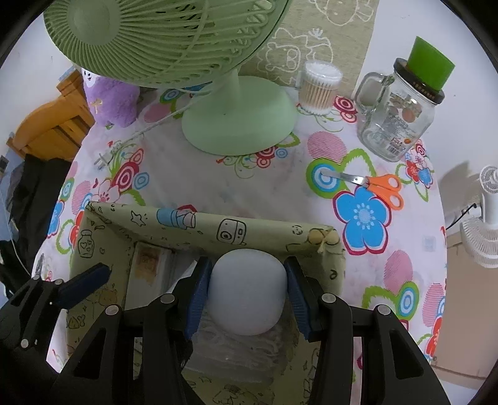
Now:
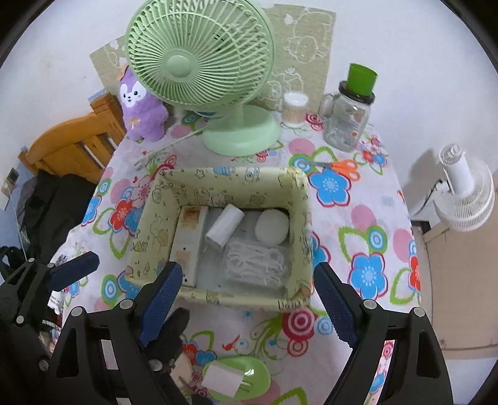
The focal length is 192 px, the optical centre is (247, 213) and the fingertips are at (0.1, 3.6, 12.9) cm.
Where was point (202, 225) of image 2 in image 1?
[161, 278]
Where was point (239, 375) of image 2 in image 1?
out of view
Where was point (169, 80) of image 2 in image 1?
[84, 44]
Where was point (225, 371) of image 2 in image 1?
out of view
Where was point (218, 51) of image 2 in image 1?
out of view
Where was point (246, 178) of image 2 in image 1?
[220, 239]
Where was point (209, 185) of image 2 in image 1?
[159, 235]
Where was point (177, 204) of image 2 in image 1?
[127, 242]
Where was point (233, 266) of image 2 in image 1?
[206, 340]
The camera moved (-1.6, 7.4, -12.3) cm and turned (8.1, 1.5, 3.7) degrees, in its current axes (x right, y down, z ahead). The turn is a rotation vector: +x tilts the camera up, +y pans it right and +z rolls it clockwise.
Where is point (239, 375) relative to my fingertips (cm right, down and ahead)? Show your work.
Match in image 1: out of view, so can't triangulate
Estimated depth ≈ 17.2 cm
Right of the camera ≈ -0.9 cm
Down from the camera ≈ 19.8 cm
Offset = (right, down, depth) − fingertips = (-0.9, 19.8, 17.2) − (0.1, 3.6, 12.9) = (-1.0, 16.2, 4.3) cm
If I closed now, would that point be between the fingertips? no
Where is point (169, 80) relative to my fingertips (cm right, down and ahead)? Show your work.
Match in image 1: (84, 44)
Lens distortion: too large to triangulate
Estimated depth ≈ 19.2 cm
Right of the camera ≈ -10.2 cm
Down from the camera ≈ -17.3 cm
Offset = (right, down, depth) − fingertips = (-10.2, -17.3, 19.2) − (0.1, 3.6, 12.9) = (-10.3, -20.9, 6.3) cm
If I closed now, would that point be between the fingertips? no
